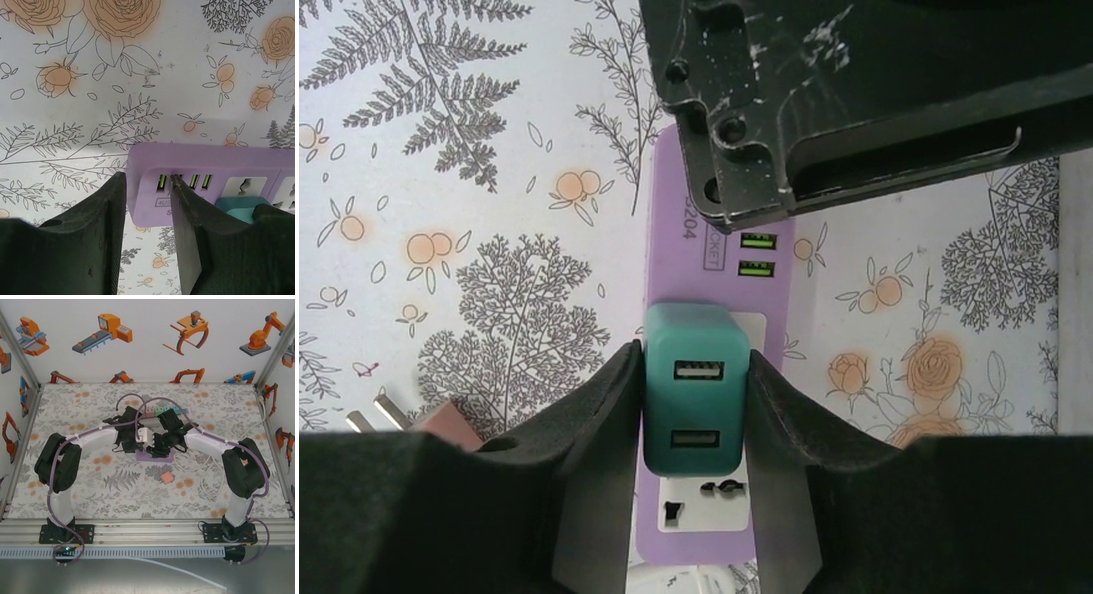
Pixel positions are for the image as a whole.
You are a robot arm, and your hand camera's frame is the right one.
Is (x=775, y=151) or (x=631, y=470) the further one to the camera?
(x=631, y=470)

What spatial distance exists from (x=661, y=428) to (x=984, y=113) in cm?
9.5

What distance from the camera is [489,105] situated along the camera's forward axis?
17.5cm

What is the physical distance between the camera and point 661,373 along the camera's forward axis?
0.120 meters

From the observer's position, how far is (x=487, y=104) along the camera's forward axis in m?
0.175

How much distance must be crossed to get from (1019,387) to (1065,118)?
191mm

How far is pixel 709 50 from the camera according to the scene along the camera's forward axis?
6.9cm

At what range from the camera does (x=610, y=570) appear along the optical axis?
0.303 ft

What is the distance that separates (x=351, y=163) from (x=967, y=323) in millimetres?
252

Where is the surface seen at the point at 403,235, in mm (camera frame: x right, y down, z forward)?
(-109, -22, 179)

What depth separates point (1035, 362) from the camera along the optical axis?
22.0 cm

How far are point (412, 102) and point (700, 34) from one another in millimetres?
148

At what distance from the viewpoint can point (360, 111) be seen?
0.558ft

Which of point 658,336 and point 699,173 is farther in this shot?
point 658,336

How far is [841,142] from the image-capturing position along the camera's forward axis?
2.47 inches

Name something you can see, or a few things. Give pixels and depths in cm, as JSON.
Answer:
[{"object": "teal plug", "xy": [690, 409], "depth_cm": 12.2}]

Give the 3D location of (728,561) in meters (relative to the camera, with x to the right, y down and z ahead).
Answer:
(0.011, 0.099, 0.180)

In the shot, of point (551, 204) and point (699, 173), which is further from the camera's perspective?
point (551, 204)
